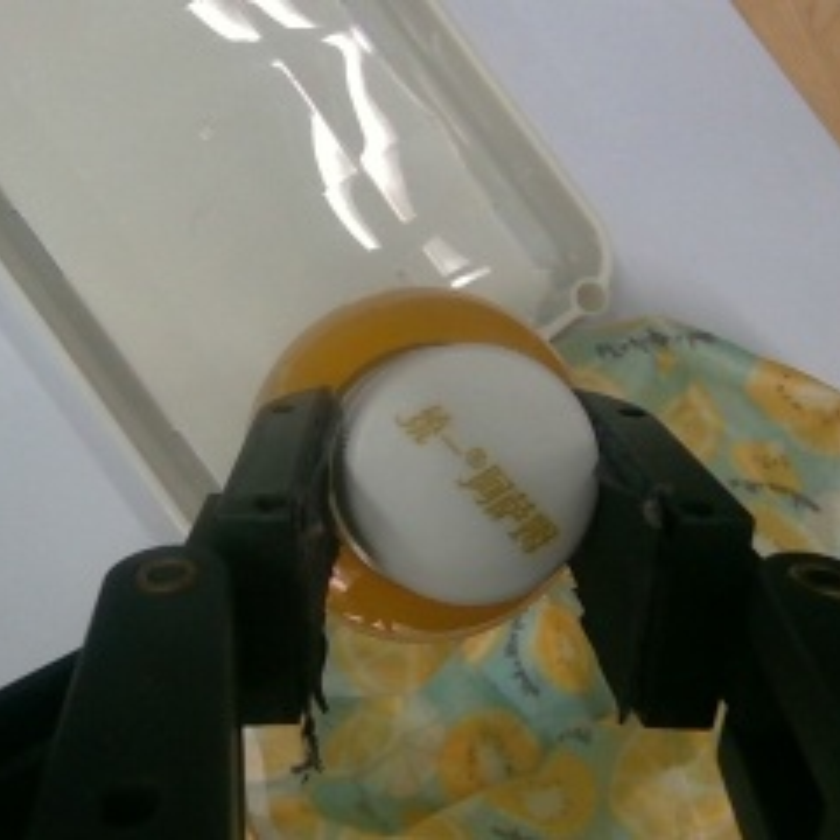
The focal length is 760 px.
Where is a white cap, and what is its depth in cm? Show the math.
Position in the image: (463, 491)
Edges: (467, 344), (467, 603)
Span in the image = 603 - 344 = 259 px
True span ~ 3.2 cm
Distance = focal length * true span / span in the image = 760 * 3.2 / 259 = 9.4 cm
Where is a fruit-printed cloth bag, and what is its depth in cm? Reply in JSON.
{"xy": [481, 747], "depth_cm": 31.7}
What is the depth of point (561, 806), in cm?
27.3
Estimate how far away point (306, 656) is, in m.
0.079
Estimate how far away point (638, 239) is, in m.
0.353
